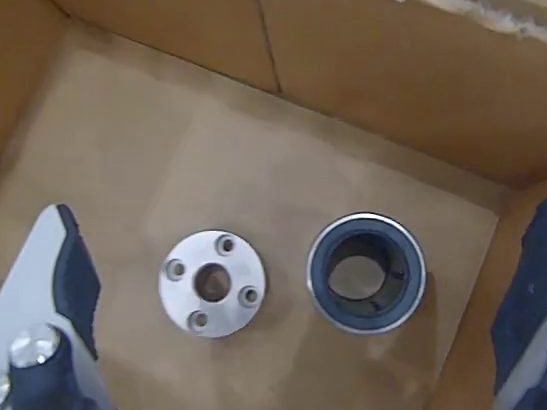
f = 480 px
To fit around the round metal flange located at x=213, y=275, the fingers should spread 5.5 cm.
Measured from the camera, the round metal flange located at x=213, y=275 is 26.2 cm away.
